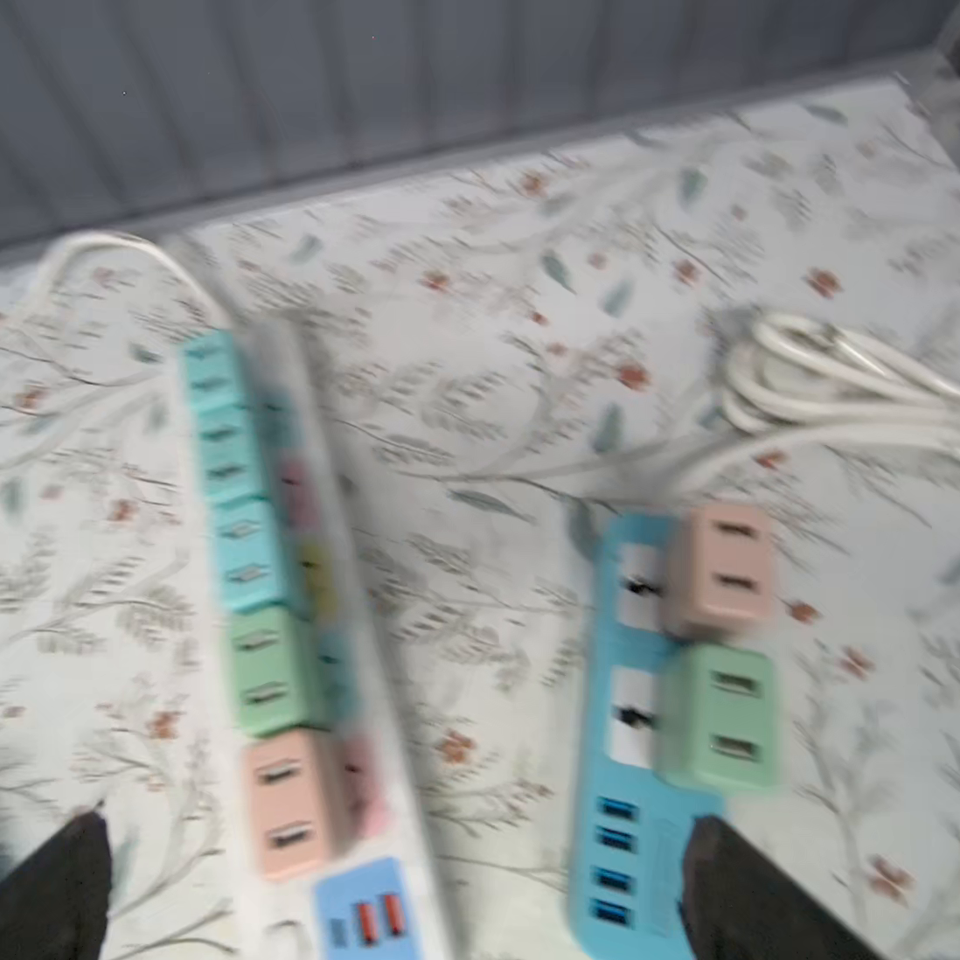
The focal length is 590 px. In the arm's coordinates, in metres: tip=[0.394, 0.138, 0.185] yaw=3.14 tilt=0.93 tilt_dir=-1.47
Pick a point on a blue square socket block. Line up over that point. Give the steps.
Blue square socket block: at (367, 930)
Where the gripper would land: (451, 830)
Error right in the image ≈ -0.031 m
Error up in the image ≈ -0.030 m
Image right, in the arm's axes = (cos(yaw), sin(yaw)) = (cos(3.14), sin(3.14)) = (-1.000, 0.002)
Image up, in the arm's axes = (-sin(yaw), cos(yaw)) = (-0.002, -1.000)
Move = error right · image right + error up · image up = -0.031 · (-1.000, 0.002) + (-0.030) · (-0.002, -1.000) = (0.031, 0.030) m
Target = tip + move = (0.394, 0.138) + (0.031, 0.030) = (0.425, 0.168) m
Length of the move = √(0.031² + 0.030²) = 0.043 m
Lined up before moving (within 0.02 m)? 0.043 ≥ 0.02, so no
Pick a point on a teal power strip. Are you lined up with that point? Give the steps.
Teal power strip: at (635, 814)
Where the gripper would land: (451, 830)
Error right in the image ≈ 0.069 m
Error up in the image ≈ 0.004 m
Image right, in the arm's axes = (cos(yaw), sin(yaw)) = (cos(3.14), sin(3.14)) = (-1.000, 0.002)
Image up, in the arm's axes = (-sin(yaw), cos(yaw)) = (-0.002, -1.000)
Move = error right · image right + error up · image up = 0.069 · (-1.000, 0.002) + 0.004 · (-0.002, -1.000) = (-0.069, -0.004) m
Target = tip + move = (0.394, 0.138) + (-0.069, -0.004) = (0.325, 0.134) m
Length of the move = √((-0.069)² + (-0.004)²) = 0.069 m
Lined up (within 0.02 m)? 0.069 ≥ 0.02, so no
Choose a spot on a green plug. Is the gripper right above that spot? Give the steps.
Green plug: at (717, 730)
Where the gripper would land: (451, 830)
Error right in the image ≈ 0.088 m
Error up in the image ≈ 0.026 m
Image right, in the arm's axes = (cos(yaw), sin(yaw)) = (cos(3.14), sin(3.14)) = (-1.000, 0.002)
Image up, in the arm's axes = (-sin(yaw), cos(yaw)) = (-0.002, -1.000)
Move = error right · image right + error up · image up = 0.088 · (-1.000, 0.002) + 0.026 · (-0.002, -1.000) = (-0.088, -0.026) m
Target = tip + move = (0.394, 0.138) + (-0.088, -0.026) = (0.306, 0.112) m
Length of the move = √((-0.088)² + (-0.026)²) = 0.092 m
Lined up (within 0.02 m)? 0.092 ≥ 0.02, so no
